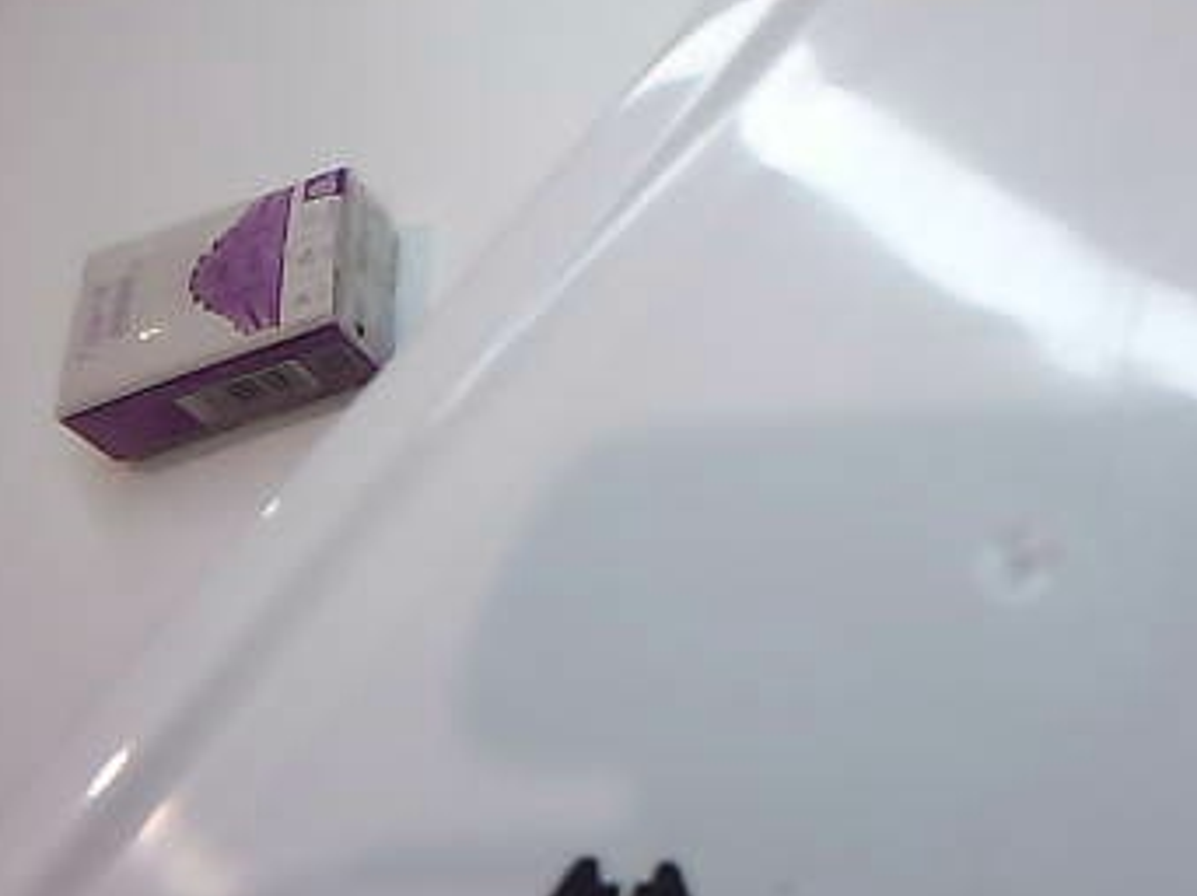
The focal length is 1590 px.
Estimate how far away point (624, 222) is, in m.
0.389
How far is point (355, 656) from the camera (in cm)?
33.6
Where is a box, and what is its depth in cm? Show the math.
Pixel: (250, 313)
Edges: (64, 371), (392, 262)
Size in pixels = sqrt((392 - 64)^2 + (371 - 262)^2) = 346 px
Physical size: about 8.1 cm
Depth = focal length * physical size / size in pixels = 1590 * 8.1 / 346 = 37.2 cm
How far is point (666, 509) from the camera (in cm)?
33.3
